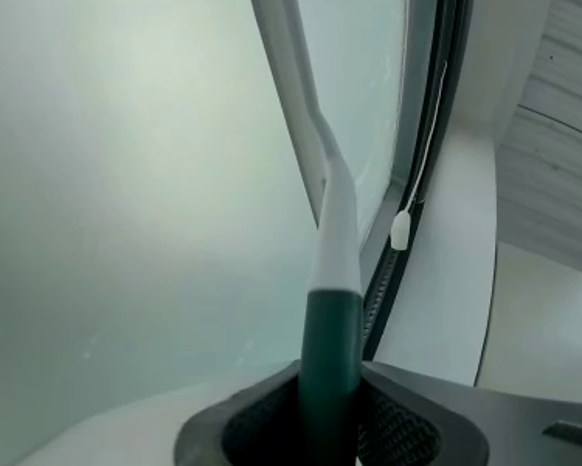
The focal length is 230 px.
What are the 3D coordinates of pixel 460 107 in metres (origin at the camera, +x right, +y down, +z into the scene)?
(0.752, -0.595, 0.848)

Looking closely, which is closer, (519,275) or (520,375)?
(520,375)

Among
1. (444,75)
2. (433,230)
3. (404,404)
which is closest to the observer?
(404,404)

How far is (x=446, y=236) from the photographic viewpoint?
1.961 feet

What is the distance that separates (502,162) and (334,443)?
1.70m

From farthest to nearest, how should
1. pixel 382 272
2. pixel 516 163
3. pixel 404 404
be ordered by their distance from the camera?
pixel 516 163, pixel 382 272, pixel 404 404

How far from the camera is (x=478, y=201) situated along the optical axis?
2.138 ft

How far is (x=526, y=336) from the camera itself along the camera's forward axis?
0.38 metres

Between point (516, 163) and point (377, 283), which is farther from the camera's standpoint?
point (516, 163)

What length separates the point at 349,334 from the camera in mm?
81

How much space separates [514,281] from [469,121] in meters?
0.80

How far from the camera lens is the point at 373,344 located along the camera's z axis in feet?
1.46

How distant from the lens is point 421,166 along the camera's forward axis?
0.47 meters

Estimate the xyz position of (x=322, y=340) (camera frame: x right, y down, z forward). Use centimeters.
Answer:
(1.1, 4.0, 8.0)

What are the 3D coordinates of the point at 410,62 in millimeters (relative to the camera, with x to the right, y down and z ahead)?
(200, -308, 336)

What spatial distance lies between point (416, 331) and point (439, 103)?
0.49m

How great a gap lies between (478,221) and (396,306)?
0.41 metres

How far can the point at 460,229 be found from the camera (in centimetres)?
60.3

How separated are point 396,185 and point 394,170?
0.159 ft

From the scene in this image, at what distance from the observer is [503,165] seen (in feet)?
3.54

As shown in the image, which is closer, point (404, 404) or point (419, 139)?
point (404, 404)

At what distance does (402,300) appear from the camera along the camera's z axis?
0.52 m

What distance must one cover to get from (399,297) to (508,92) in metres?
1.05
